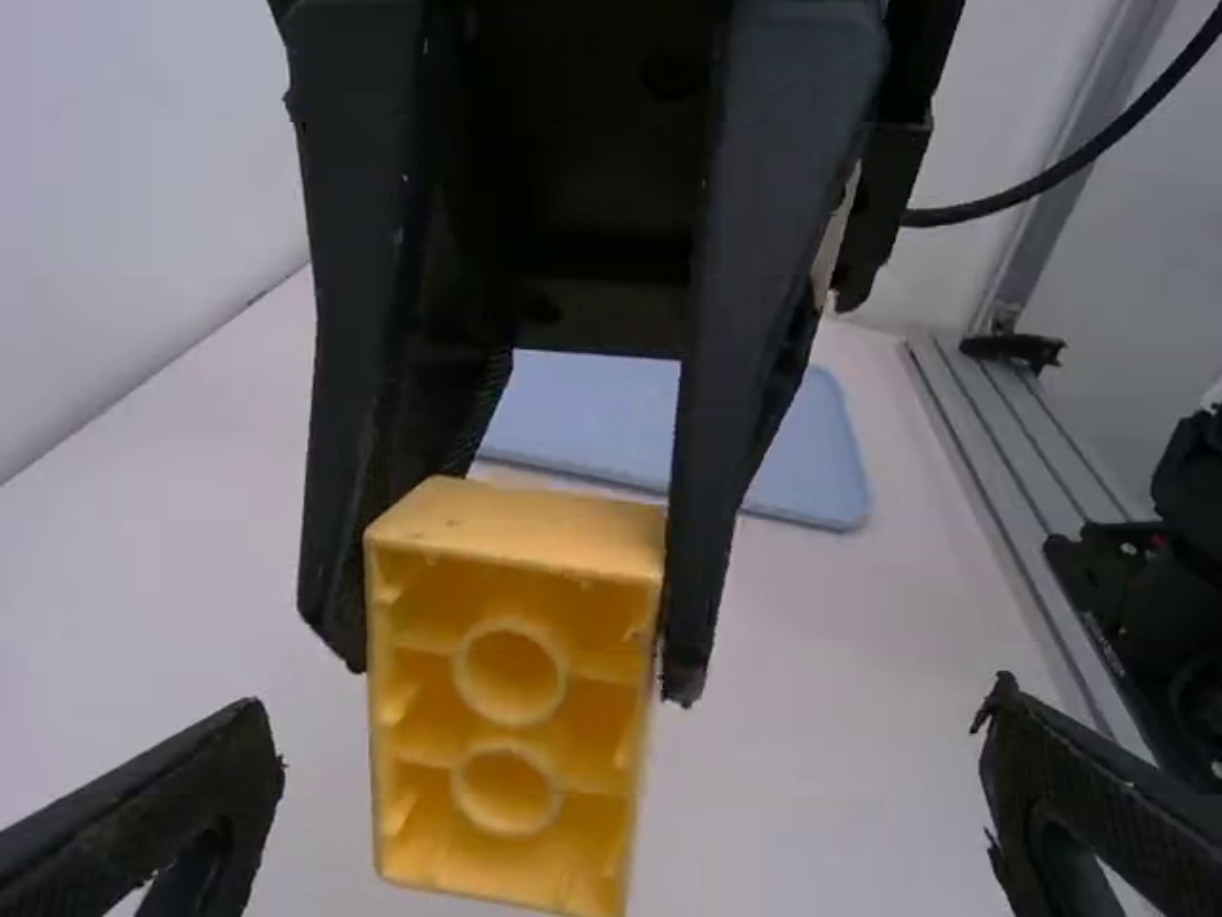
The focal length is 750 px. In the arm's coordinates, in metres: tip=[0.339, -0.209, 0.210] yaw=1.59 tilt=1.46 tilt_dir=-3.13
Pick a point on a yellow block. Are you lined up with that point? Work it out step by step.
Yellow block: at (514, 700)
Spot straight below the gripper: (631, 736)
Error right in the picture ~ -0.015 m
Error up in the picture ~ -0.003 m
Picture right, in the arm's axes = (cos(yaw), sin(yaw)) = (cos(1.59), sin(1.59)) = (-0.019, 1.000)
Picture up, in the arm's axes = (-sin(yaw), cos(yaw)) = (-1.000, -0.019)
Move = error right * picture right + error up * picture up = -0.015 * (-0.019, 1.000) + (-0.003) * (-1.000, -0.019) = (0.003, -0.015) m
Goal = tip + move = (0.339, -0.209) + (0.003, -0.015) = (0.342, -0.224) m
Distance to move = sqrt(0.003**2 + (-0.015)**2) = 0.015 m
Lined up (within 0.02 m)? 0.015 < 0.02, so yes
